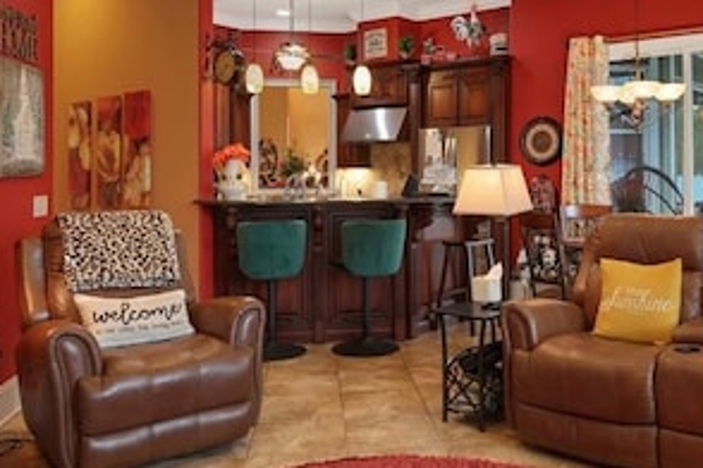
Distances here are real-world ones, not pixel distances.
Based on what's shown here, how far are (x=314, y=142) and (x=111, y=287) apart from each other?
236 inches

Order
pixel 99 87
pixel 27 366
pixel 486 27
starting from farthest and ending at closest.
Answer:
pixel 486 27 → pixel 99 87 → pixel 27 366

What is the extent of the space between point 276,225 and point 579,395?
2.58 m

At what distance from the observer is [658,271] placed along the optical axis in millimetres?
3427

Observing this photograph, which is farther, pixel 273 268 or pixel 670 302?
pixel 273 268

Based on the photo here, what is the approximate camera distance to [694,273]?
11.4 ft

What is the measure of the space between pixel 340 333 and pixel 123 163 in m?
2.18

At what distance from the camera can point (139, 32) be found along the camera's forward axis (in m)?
5.75

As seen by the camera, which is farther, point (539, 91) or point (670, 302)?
point (539, 91)

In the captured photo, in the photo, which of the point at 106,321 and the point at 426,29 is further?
the point at 426,29

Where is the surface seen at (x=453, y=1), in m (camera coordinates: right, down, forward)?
(1.17, -2.65, 8.15)

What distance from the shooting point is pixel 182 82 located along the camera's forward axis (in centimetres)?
547

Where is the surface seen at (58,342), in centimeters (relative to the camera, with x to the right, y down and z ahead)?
(-116, 43, 311)

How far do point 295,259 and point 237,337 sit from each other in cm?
165

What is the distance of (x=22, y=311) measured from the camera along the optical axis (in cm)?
360

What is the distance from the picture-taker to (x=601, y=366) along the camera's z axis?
313 cm

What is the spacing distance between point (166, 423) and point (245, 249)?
6.54ft

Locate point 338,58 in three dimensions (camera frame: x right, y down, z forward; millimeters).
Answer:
(-128, -2042, 8467)

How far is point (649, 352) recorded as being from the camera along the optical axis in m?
3.11

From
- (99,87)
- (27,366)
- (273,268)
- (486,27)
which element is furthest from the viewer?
(486,27)

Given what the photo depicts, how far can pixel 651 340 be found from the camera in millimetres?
3322

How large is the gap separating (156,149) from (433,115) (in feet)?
11.0

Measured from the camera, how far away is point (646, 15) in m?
6.22
